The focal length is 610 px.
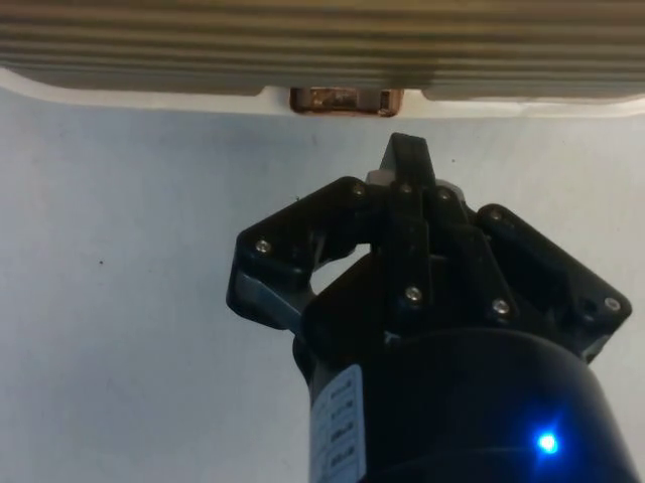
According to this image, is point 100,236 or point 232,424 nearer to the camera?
point 100,236

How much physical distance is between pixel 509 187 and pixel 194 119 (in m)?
0.213

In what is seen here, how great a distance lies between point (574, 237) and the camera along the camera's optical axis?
1.412 feet

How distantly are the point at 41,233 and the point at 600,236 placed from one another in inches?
15.23

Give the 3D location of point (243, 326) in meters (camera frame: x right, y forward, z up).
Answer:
(-0.061, 0.460, -0.056)

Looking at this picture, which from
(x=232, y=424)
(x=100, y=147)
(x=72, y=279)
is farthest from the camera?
(x=232, y=424)

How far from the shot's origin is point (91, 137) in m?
0.398

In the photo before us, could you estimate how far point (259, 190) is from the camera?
16.31 inches

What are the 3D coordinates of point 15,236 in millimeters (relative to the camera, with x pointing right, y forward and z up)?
(-213, 427, 11)

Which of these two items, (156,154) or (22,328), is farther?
(22,328)

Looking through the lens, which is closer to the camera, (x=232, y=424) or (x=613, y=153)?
(x=613, y=153)

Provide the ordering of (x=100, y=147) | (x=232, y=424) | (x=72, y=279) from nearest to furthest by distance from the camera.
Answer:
(x=100, y=147) → (x=72, y=279) → (x=232, y=424)

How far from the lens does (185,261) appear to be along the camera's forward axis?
0.436 meters

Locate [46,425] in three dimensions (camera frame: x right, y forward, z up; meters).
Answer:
(-0.224, 0.499, -0.140)

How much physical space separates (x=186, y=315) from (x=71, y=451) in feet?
0.555

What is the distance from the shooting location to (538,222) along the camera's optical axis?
16.73 inches

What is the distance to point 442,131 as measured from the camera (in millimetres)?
396

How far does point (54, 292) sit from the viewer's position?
446 mm

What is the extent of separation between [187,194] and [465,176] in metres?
0.187

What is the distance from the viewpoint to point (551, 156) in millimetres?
405

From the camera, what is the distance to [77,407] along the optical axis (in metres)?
0.492

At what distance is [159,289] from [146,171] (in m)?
0.089

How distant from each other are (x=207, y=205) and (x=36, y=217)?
11.6cm
